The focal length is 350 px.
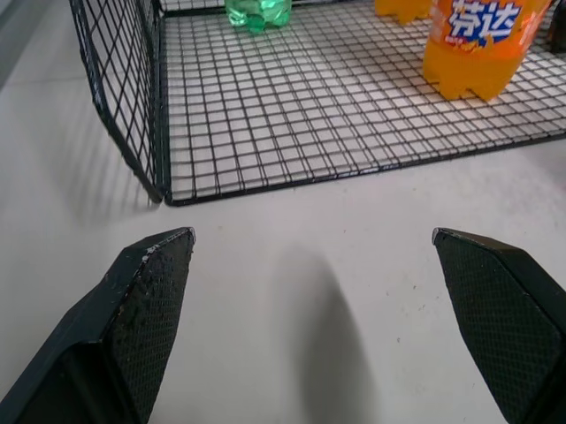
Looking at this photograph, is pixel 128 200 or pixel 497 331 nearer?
pixel 497 331

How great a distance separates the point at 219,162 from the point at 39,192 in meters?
0.097

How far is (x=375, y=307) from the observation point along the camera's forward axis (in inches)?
5.42

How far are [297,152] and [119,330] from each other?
0.159 meters

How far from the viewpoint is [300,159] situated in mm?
199

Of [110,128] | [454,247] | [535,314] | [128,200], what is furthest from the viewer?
[128,200]

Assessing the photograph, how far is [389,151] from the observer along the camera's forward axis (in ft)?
0.667

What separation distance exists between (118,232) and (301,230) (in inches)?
3.41

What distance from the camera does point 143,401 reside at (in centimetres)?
6.9

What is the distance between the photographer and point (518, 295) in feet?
0.217

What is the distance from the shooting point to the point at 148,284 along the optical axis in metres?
0.070

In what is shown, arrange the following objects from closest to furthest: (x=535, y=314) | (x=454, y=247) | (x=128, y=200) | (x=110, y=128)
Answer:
(x=535, y=314), (x=454, y=247), (x=110, y=128), (x=128, y=200)

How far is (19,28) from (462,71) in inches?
12.74

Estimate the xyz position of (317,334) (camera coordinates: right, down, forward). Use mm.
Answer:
(13, 45, 131)

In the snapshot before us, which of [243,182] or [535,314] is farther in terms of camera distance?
[243,182]

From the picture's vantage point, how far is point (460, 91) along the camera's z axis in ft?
0.767

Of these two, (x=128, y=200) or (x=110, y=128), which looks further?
(x=128, y=200)

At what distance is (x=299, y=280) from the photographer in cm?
14.6

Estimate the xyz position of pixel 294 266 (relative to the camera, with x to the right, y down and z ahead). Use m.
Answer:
(0.005, 0.023, 0.151)

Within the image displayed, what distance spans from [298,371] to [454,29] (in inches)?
8.34

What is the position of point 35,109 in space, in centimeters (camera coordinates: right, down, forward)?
(-17.4, -7.4, 24.1)

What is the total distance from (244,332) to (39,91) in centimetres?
25.0

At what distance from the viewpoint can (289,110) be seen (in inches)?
9.14
